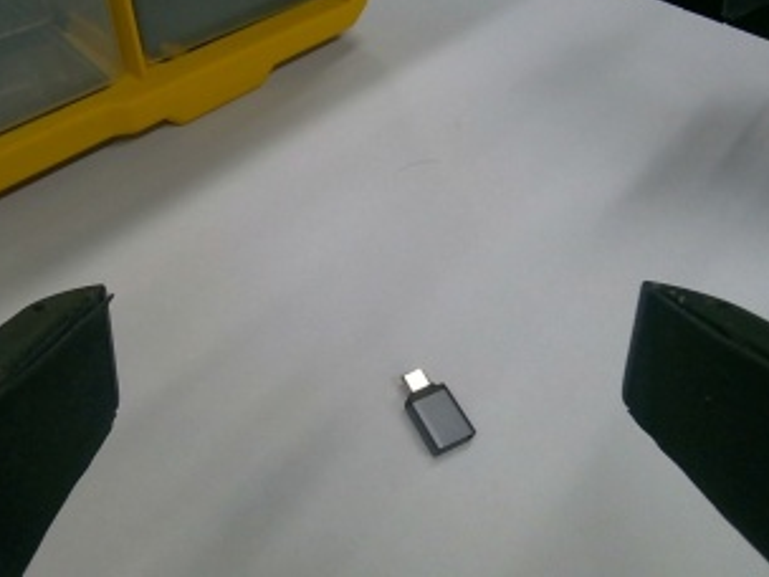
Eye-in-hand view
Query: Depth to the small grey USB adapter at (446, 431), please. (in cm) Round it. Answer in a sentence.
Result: In this image, the depth of the small grey USB adapter at (446, 431) is roughly 16 centimeters.
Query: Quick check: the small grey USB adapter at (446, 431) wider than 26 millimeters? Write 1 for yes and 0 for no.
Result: 0
